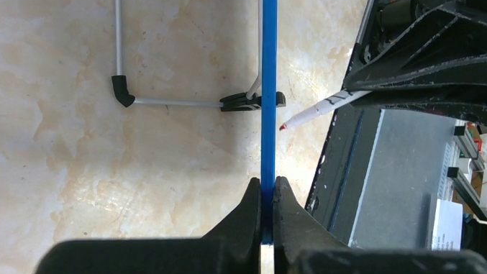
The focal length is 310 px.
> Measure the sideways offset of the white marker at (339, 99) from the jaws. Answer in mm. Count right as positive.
50
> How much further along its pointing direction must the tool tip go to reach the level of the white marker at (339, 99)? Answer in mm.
89
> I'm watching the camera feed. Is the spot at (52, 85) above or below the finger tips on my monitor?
above
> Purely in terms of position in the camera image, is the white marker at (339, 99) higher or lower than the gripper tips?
higher
